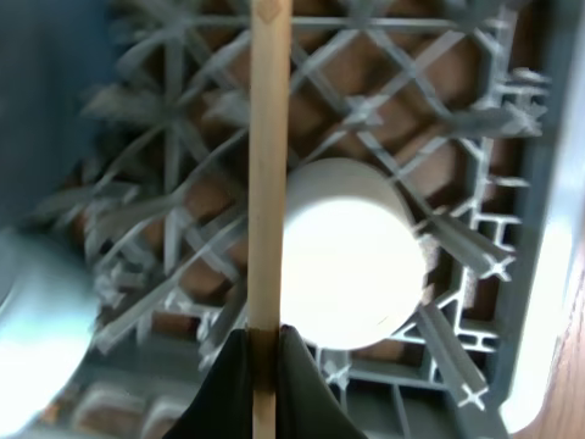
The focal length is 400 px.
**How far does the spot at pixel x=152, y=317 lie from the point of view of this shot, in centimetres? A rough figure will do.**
27 centimetres

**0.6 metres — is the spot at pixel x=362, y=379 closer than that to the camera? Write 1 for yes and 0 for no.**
1

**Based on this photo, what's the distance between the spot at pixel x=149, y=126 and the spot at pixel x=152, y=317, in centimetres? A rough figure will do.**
13 centimetres

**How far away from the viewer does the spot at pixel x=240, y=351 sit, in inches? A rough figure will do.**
3 inches

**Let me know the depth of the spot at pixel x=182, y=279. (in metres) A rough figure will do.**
0.26 metres

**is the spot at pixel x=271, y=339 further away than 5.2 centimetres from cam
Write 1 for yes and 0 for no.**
1

